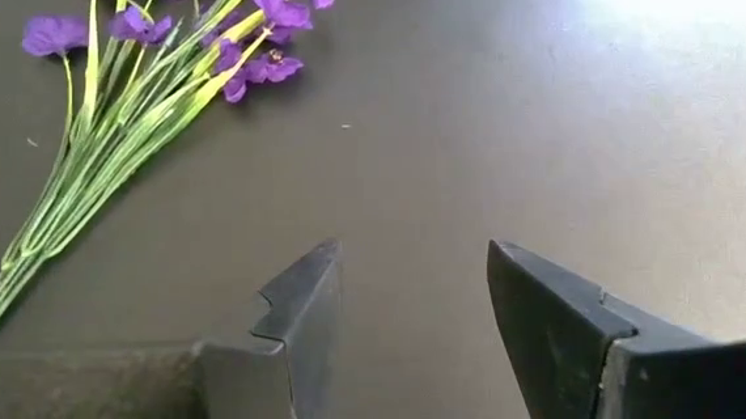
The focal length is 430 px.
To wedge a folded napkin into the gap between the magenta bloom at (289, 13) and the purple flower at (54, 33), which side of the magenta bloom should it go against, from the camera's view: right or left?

Left.

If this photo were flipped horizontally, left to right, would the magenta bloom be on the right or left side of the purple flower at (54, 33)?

Left.

